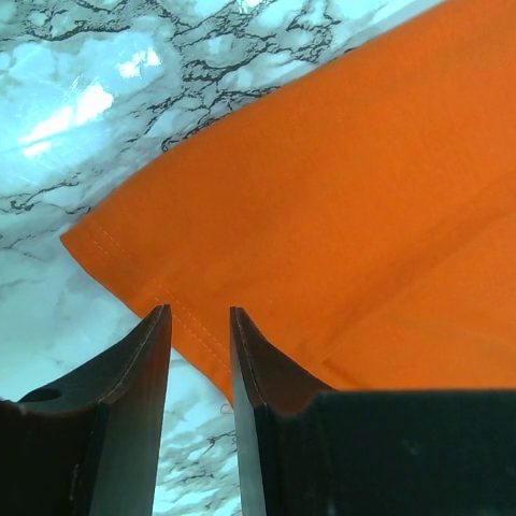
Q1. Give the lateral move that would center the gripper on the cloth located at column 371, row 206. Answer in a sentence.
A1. The left/right displacement of the cloth relative to the tool tip is 8.1 cm to the right.

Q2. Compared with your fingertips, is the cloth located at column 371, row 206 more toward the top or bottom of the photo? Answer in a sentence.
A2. The cloth located at column 371, row 206 is nearer the top of the photo than the fingertips.

